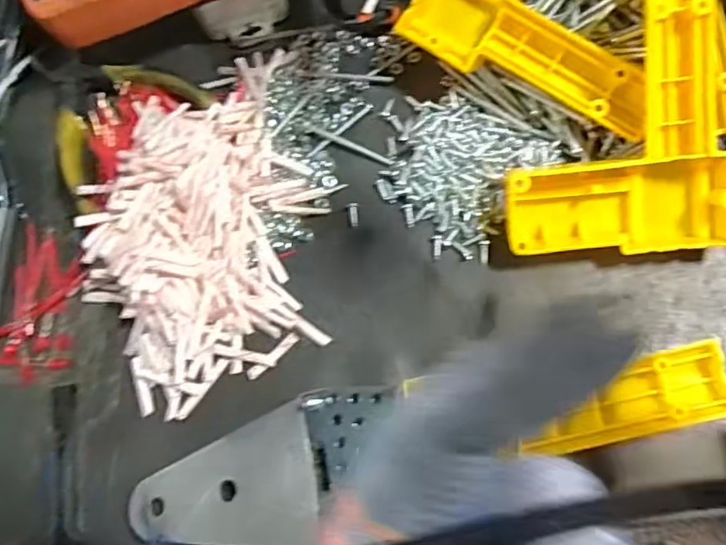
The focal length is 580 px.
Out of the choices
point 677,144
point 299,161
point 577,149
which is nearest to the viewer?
point 677,144

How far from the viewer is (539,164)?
1.057 feet

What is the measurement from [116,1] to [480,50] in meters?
0.198

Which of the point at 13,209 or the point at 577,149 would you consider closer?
the point at 577,149

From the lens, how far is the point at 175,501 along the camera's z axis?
300 millimetres

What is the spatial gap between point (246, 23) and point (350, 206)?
140 mm

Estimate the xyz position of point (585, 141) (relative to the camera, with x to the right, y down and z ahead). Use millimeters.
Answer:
(128, -75, 318)

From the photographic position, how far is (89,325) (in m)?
0.340

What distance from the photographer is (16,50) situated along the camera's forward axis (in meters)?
0.382

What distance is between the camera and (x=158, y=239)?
31.9 centimetres

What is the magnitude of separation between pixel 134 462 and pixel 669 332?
11.08 inches

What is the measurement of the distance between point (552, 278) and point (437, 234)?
0.067 metres

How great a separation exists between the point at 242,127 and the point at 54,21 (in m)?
0.110

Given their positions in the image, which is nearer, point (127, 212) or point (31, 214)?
point (127, 212)

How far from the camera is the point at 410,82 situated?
34.8cm

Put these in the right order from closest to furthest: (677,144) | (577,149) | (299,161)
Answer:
(677,144), (577,149), (299,161)

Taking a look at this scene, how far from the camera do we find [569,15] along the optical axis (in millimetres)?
320

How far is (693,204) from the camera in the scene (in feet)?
0.965

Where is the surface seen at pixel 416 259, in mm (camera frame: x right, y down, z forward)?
(30, -8, 322)

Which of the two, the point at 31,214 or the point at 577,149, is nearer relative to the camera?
the point at 577,149

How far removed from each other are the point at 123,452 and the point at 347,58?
0.828 ft

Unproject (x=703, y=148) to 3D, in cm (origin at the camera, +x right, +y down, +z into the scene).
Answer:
(17.0, -6.2, 27.0)

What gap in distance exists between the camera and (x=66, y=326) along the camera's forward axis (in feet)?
1.130
